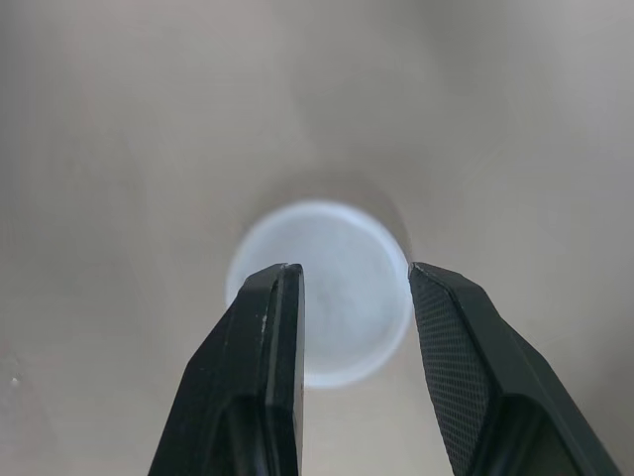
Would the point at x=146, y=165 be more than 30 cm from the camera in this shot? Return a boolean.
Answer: false
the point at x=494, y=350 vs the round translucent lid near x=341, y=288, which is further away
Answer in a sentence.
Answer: In terms of distance to the camera, between the point at x=494, y=350 and the round translucent lid near x=341, y=288 the larger belongs to the round translucent lid near x=341, y=288.
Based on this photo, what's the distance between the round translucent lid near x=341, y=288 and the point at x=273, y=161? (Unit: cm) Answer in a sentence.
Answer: The point at x=273, y=161 lies at a distance from the round translucent lid near x=341, y=288 of about 5.3 cm.
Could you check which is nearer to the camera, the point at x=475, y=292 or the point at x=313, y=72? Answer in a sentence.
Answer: Between the point at x=313, y=72 and the point at x=475, y=292, the nearer to the camera turns out to be the point at x=475, y=292.
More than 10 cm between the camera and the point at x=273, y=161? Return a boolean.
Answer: true
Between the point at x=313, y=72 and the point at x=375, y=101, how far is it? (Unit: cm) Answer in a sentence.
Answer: Measured in 3D, the distance from the point at x=375, y=101 to the point at x=313, y=72 is 2.7 cm.
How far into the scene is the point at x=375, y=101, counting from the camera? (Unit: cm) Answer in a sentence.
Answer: The point at x=375, y=101 appears at a camera distance of 15.1 cm.
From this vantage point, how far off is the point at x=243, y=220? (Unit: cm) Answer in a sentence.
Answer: Looking through the camera, the point at x=243, y=220 is about 14.2 cm away.
